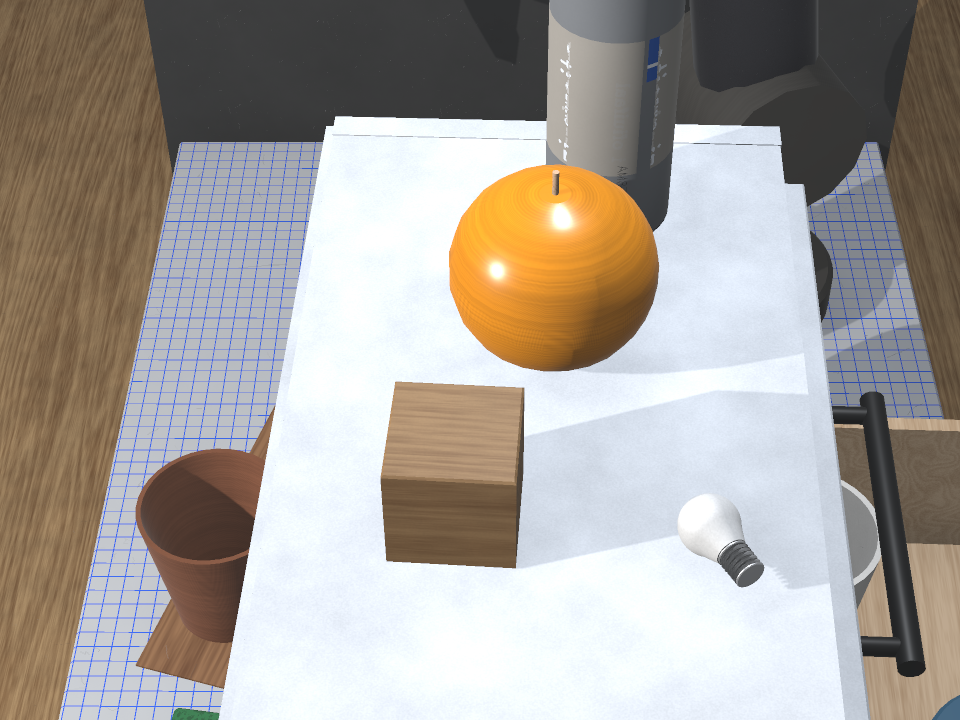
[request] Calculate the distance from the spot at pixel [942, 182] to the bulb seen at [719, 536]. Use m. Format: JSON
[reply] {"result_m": 1.915}
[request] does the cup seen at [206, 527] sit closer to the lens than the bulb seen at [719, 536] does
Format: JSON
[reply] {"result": false}
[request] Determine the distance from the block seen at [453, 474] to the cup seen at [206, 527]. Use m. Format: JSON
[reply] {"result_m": 0.549}
